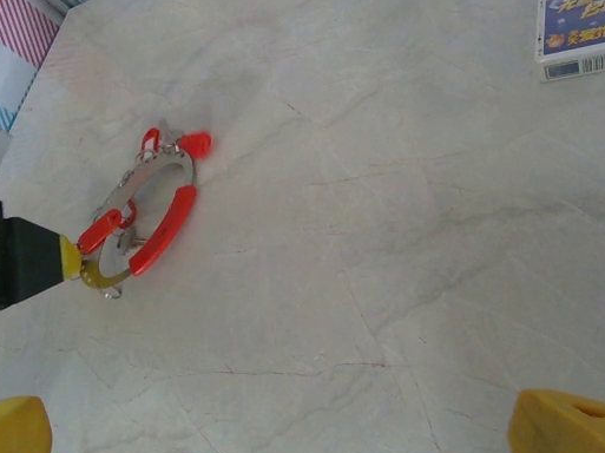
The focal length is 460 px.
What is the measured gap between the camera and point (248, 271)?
0.303 meters

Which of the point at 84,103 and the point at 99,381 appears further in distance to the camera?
the point at 84,103

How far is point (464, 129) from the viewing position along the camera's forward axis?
0.265 m

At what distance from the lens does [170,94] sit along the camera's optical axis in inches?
17.53

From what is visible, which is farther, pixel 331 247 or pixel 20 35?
pixel 20 35

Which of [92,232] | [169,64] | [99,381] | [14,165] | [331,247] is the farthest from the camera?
[14,165]

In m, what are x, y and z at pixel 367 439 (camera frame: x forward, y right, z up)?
(0.221, 0.031, -0.103)

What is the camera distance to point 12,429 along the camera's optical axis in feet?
0.256

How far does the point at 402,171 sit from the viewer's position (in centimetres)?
27.4

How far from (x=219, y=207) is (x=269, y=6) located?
198 mm

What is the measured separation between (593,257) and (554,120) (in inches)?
2.92

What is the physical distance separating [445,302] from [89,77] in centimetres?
52.9

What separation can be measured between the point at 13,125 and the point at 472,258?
26.36 inches

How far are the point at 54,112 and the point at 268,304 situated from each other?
1.533 feet

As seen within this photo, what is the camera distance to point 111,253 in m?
0.385

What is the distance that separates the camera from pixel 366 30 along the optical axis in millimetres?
339

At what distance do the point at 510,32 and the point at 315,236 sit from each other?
161mm

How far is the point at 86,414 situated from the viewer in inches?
12.89

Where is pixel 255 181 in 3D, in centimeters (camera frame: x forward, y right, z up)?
(33.4, -3.4, 3.2)

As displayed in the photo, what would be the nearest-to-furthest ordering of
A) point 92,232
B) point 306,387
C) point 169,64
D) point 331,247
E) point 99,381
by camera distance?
point 306,387 < point 331,247 < point 99,381 < point 92,232 < point 169,64

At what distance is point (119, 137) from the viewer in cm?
46.5

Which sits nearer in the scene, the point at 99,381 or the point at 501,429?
the point at 501,429

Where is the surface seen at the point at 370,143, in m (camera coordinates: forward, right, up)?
(0.295, 0.042, 0.052)
